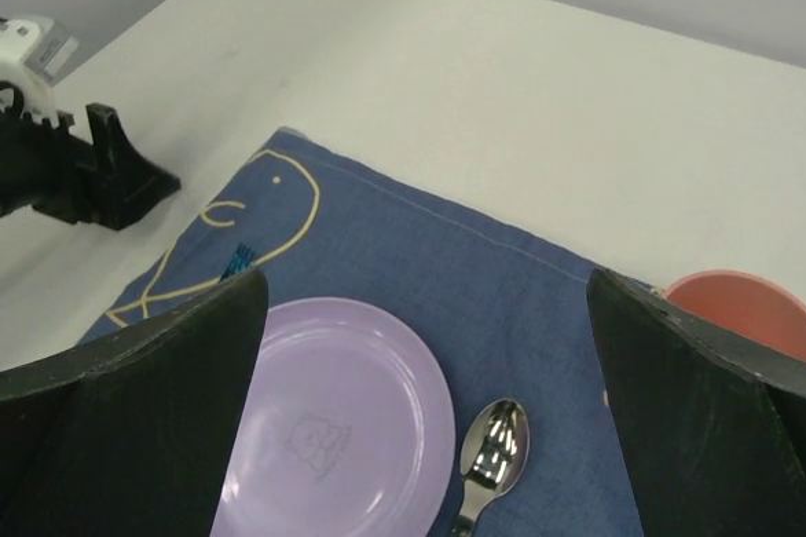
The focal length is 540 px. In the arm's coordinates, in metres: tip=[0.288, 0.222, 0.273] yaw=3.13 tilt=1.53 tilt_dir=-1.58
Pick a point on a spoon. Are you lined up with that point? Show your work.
Spoon: at (497, 439)
Spot straight below the gripper: (465, 475)
Gap right in the picture ≈ 0.021 m
Gap up in the picture ≈ 0.016 m
Picture right, in the arm's axes = (cos(yaw), sin(yaw)) = (cos(3.13), sin(3.13)) = (-1.000, 0.012)
Picture up, in the arm's axes = (-sin(yaw), cos(yaw)) = (-0.012, -1.000)
Move = gap right * picture right + gap up * picture up = 0.021 * (-1.000, 0.012) + 0.016 * (-0.012, -1.000) = (-0.021, -0.016) m
New position = tip + move = (0.288, 0.222) + (-0.021, -0.016) = (0.267, 0.206) m
Distance to move = sqrt((-0.021)^2 + (-0.016)^2) = 0.026 m
Lined up (within 0.02 m)? 0.026 >= 0.02, so no
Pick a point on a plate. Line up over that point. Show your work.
Plate: at (344, 453)
Spot straight below the gripper: (465, 475)
Gap right in the picture ≈ -0.082 m
Gap up in the picture ≈ 0.017 m
Picture right, in the arm's axes = (cos(yaw), sin(yaw)) = (cos(3.13), sin(3.13)) = (-1.000, 0.012)
Picture up, in the arm's axes = (-sin(yaw), cos(yaw)) = (-0.012, -1.000)
Move = gap right * picture right + gap up * picture up = -0.082 * (-1.000, 0.012) + 0.017 * (-0.012, -1.000) = (0.082, -0.018) m
New position = tip + move = (0.288, 0.222) + (0.082, -0.018) = (0.370, 0.204) m
Distance to move = sqrt(0.082^2 + (-0.018)^2) = 0.084 m
Lined up already (within 0.02 m)? 0.084 >= 0.02, so no
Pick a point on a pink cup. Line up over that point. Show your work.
Pink cup: at (744, 303)
Spot straight below the gripper: (465, 475)
Gap right in the picture ≈ 0.159 m
Gap up in the picture ≈ 0.062 m
Picture right, in the arm's axes = (cos(yaw), sin(yaw)) = (cos(3.13), sin(3.13)) = (-1.000, 0.012)
Picture up, in the arm's axes = (-sin(yaw), cos(yaw)) = (-0.012, -1.000)
Move = gap right * picture right + gap up * picture up = 0.159 * (-1.000, 0.012) + 0.062 * (-0.012, -1.000) = (-0.160, -0.060) m
New position = tip + move = (0.288, 0.222) + (-0.160, -0.060) = (0.128, 0.162) m
Distance to move = sqrt((-0.160)^2 + (-0.060)^2) = 0.171 m
Lined up already (within 0.02 m)? 0.171 >= 0.02, so no
